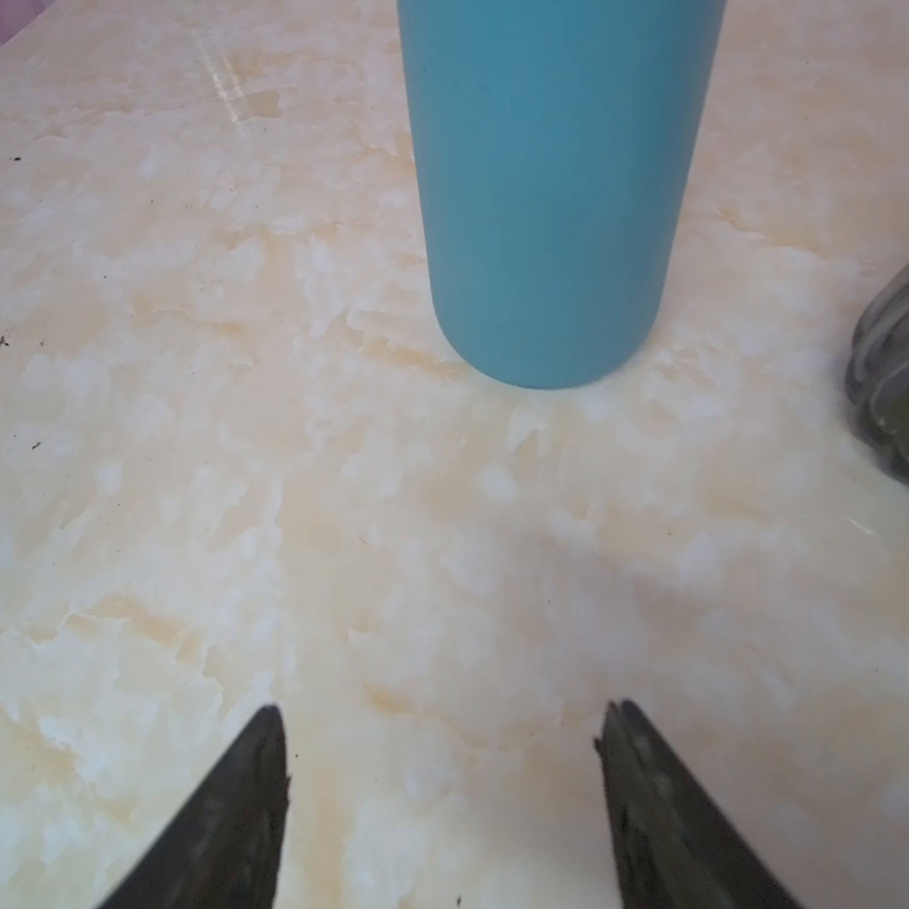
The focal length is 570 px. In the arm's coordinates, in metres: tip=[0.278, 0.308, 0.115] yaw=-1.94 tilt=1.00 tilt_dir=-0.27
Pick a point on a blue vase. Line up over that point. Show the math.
Blue vase: at (561, 4)
Spot straight below the gripper: (486, 750)
Gap right in the picture ≈ 0.033 m
Gap up in the picture ≈ 0.128 m
Picture right, in the arm's axes = (cos(yaw), sin(yaw)) = (cos(-1.94), sin(-1.94)) = (-0.361, -0.933)
Picture up, in the arm's axes = (-sin(yaw), cos(yaw)) = (0.933, -0.361)
Move = gap right × picture right + gap up × picture up = 0.033 × (-0.361, -0.933) + 0.128 × (0.933, -0.361) = (0.108, -0.077) m
New position = tip + move = (0.278, 0.308) + (0.108, -0.077) = (0.386, 0.231) m
Distance to move = √(0.108² + (-0.077)²) = 0.133 m
Lined up before the move (within 0.02 m)? 0.133 ≥ 0.02, so no
